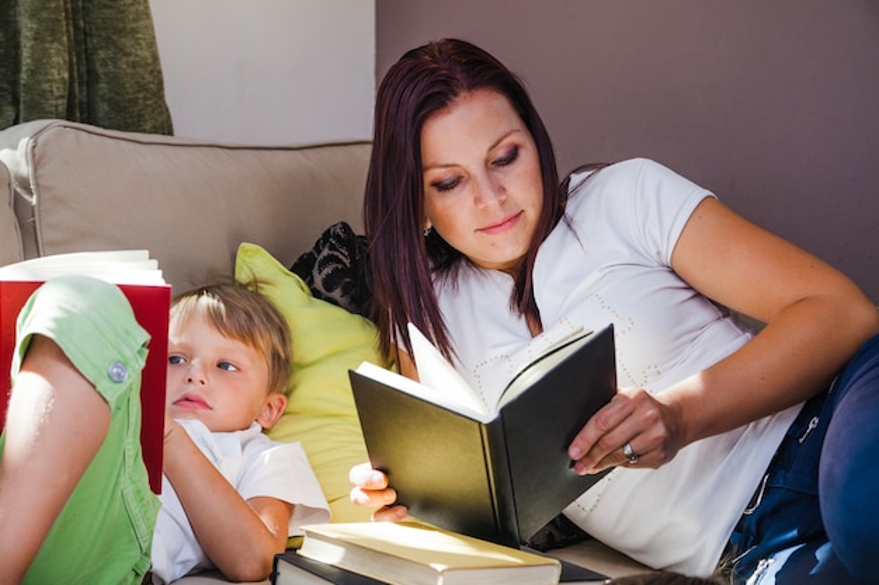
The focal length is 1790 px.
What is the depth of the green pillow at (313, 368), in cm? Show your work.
Edges: (273, 256), (333, 521)
Physical size ≈ 29.4 cm
Size in the image = √((333 − 273)² + (521 − 256)²) = 272 px
Depth = focal length × physical size / size in the image = 1790 × 29.4 / 272 = 193.5 cm
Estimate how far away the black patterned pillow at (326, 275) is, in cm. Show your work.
Edges: (343, 221), (343, 309)
Physical size ≈ 9.8 cm
Size in the image = 309 − 221 = 88 px
Depth = focal length × physical size / size in the image = 1790 × 9.8 / 88 = 199.3 cm
